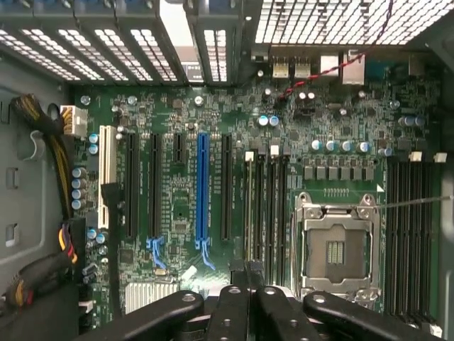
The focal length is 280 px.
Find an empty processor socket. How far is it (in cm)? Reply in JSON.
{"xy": [333, 249], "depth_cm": 24.1}
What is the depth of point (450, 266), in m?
0.233
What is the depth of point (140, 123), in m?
0.246
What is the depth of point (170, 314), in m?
0.090
